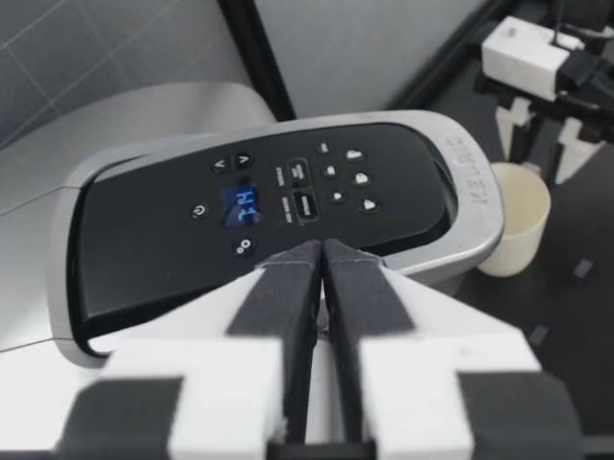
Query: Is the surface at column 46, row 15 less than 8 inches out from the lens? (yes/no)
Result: no
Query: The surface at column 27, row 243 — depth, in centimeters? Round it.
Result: about 30 centimeters
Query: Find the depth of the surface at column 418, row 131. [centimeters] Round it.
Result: about 31 centimeters
